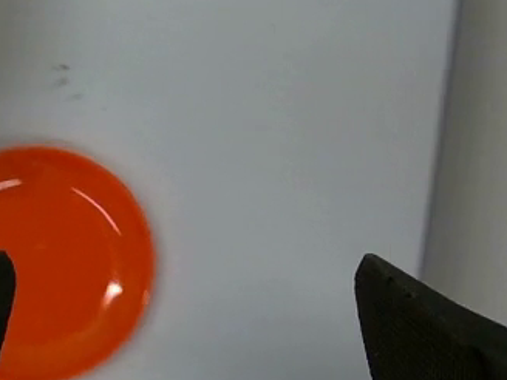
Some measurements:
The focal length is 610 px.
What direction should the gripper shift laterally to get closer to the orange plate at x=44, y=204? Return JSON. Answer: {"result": "left"}
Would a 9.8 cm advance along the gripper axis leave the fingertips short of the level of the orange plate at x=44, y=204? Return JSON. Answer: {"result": true}
